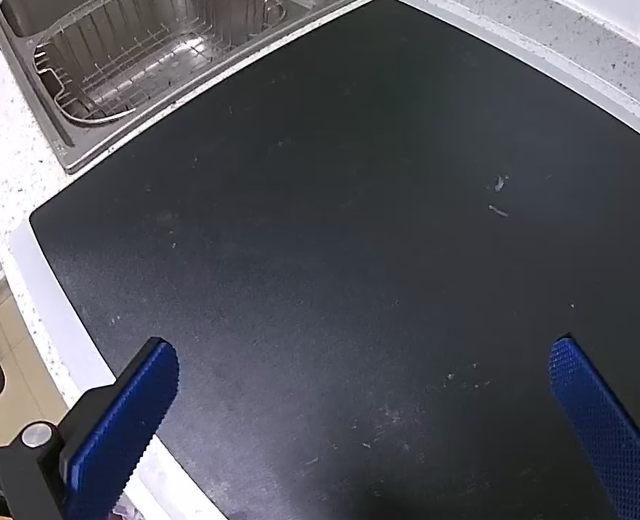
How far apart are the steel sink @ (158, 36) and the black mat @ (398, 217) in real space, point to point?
56.3 centimeters
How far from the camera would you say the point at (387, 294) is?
27.6 centimeters
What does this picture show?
Two blue-padded gripper fingers are above a black surface with small bits of debris on it, on a speckled counter beside a metal sink with a wire rack in it.
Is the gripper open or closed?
Open
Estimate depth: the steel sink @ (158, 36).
62.8 centimeters
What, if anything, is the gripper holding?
Nothing
